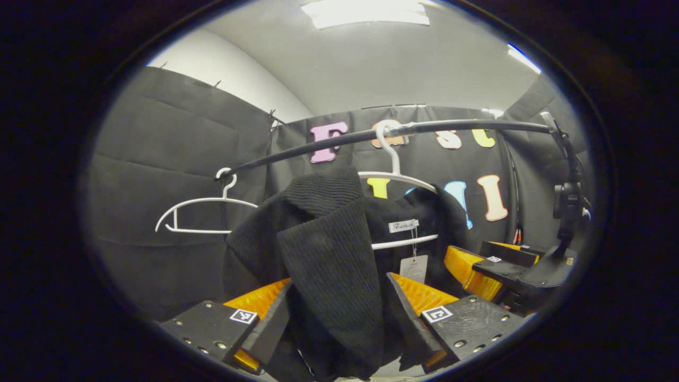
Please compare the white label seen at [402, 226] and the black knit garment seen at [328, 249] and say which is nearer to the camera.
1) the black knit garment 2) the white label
1) the black knit garment

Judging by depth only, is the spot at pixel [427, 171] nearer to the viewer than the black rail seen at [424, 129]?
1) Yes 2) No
2) No

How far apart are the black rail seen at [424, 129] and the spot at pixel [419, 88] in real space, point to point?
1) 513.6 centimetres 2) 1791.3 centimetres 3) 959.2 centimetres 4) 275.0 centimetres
4) 275.0 centimetres

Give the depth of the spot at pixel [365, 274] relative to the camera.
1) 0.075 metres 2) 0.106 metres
2) 0.106 metres

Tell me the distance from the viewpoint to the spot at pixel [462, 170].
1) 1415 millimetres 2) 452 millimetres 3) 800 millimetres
3) 800 millimetres

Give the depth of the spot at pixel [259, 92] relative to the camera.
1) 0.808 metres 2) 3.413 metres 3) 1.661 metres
3) 1.661 metres

